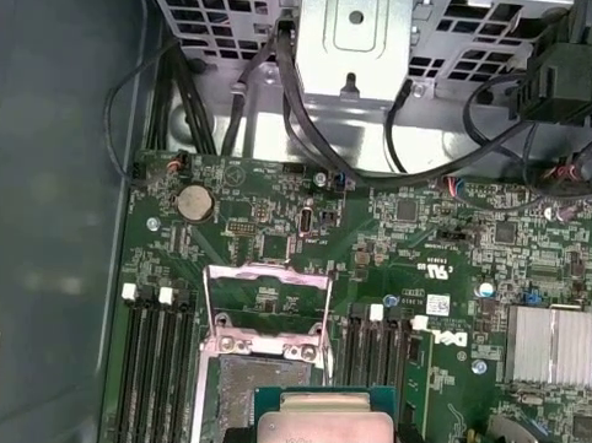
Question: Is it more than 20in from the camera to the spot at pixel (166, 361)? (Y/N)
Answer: N

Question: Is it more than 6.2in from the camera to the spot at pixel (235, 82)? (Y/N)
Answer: Y

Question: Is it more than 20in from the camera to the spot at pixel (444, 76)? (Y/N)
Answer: N

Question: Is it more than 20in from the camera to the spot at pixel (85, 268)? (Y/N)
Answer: N

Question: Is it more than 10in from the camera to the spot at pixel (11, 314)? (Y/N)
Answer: N

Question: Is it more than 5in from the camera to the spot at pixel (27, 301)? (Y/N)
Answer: Y

